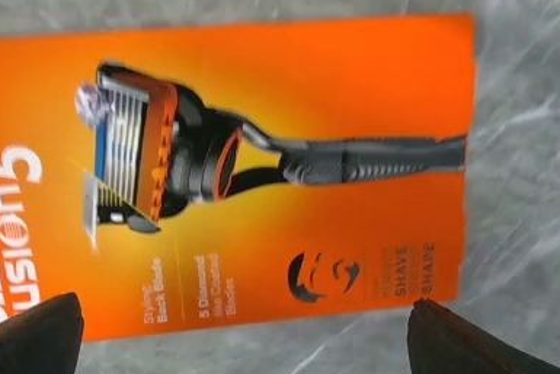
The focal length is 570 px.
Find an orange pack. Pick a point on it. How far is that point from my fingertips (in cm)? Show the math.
Where the fingertips would meet: at (239, 309), depth ≈ 14.9 cm
Orange pack: at (227, 175), depth ≈ 18.4 cm
Forward = object depth − fingertip depth = 18.4 − 14.9 = 3.5 cm
Right of the fingertips ≈ -0.5 cm
Down from the fingertips ≈ -3.9 cm
Distance = √(forward² + right² + down²) = √(3.5² + (-0.5)² + (-3.9)²) = 5.3 cm
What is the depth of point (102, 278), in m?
0.189
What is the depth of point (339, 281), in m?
0.202
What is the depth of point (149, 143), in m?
0.177
